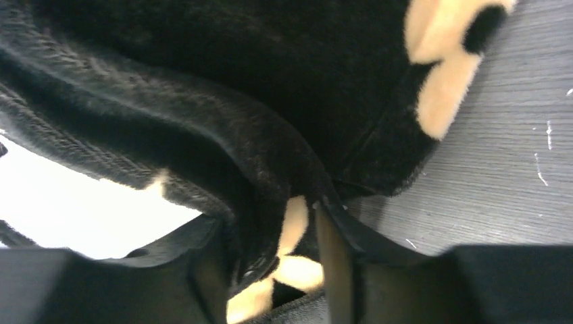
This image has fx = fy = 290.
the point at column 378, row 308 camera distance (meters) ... 0.060
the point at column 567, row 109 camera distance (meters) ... 0.163
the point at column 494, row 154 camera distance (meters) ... 0.188
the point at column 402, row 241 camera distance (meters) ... 0.236
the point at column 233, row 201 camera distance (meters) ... 0.117
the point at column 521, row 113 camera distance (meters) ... 0.176
